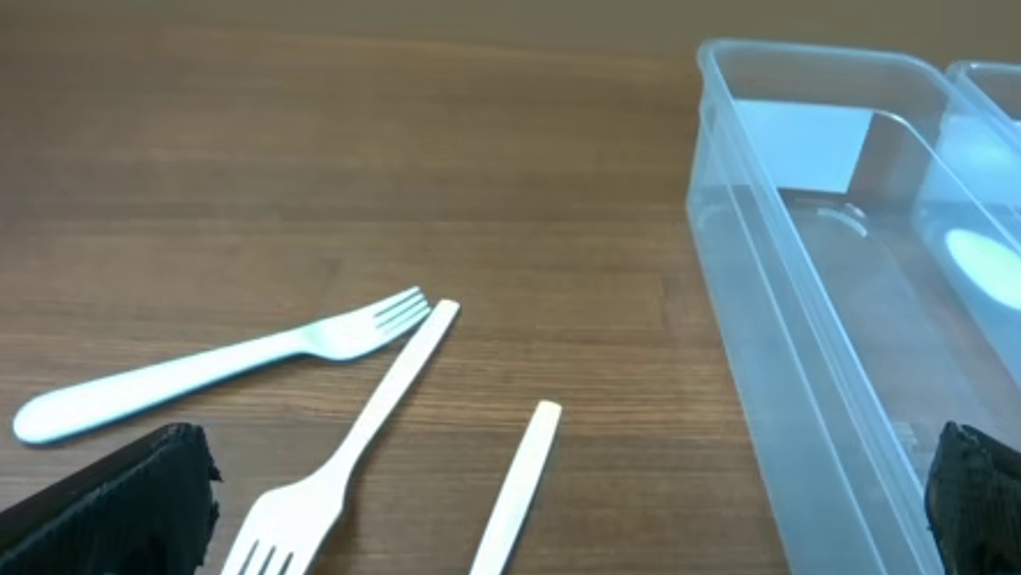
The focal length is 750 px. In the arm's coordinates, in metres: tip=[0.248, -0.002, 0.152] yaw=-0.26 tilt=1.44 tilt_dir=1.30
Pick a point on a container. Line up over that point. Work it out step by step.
Container: pixel (899, 236)
Going straight down, the gripper lands: below the image
Gap right in the image ≈ 0.209 m
Gap up in the image ≈ 0.292 m
Image right, in the arm's axes = (cos(yaw), sin(yaw)) = (cos(-0.26), sin(-0.26)) = (0.966, -0.257)
Image up, in the arm's axes = (-sin(yaw), cos(yaw)) = (0.257, 0.966)
Move = gap right · image right + gap up · image up = 0.209 · (0.966, -0.257) + 0.292 · (0.257, 0.966) = (0.277, 0.228) m
New position = tip + move = (0.248, -0.002) + (0.277, 0.228) = (0.525, 0.226) m
Length of the move = √(0.277² + 0.228²) = 0.359 m
Lined up to begin with (within 0.02 m)? 0.359 ≥ 0.02, so no
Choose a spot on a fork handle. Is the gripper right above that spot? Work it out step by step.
Fork handle: pixel (93, 402)
Going straight down, the gripper lands: below the image
Gap right in the image ≈ -0.168 m
Gap up in the image ≈ 0.132 m
Image right, in the arm's axes = (cos(yaw), sin(yaw)) = (cos(-0.26), sin(-0.26)) = (0.966, -0.257)
Image up, in the arm's axes = (-sin(yaw), cos(yaw)) = (0.257, 0.966)
Move = gap right · image right + gap up · image up = -0.168 · (0.966, -0.257) + 0.132 · (0.257, 0.966) = (-0.128, 0.171) m
New position = tip + move = (0.248, -0.002) + (-0.128, 0.171) = (0.120, 0.169) m
Length of the move = √((-0.128)² + 0.171²) = 0.214 m
Lined up (within 0.02 m)? 0.214 ≥ 0.02, so no
